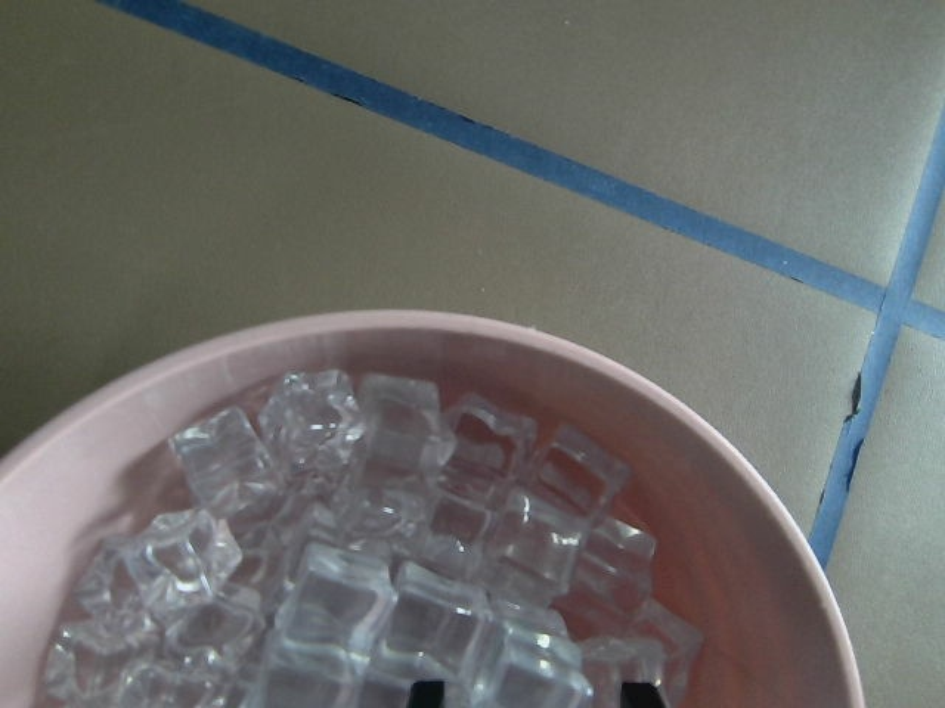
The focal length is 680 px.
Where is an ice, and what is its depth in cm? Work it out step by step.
Location: (579, 478)
Opposite edges: (541, 450), (610, 498)
Size in pixels = sqrt((610 - 541)^2 + (498 - 450)^2) = 84 px
Real size: about 2.3 cm
Depth = focal length * real size / size in pixels = 680 * 2.3 / 84 = 18.6 cm
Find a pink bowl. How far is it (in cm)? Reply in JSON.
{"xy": [736, 568], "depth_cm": 16.5}
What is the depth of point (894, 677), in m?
0.25
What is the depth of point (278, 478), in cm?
17.0
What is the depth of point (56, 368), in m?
0.21
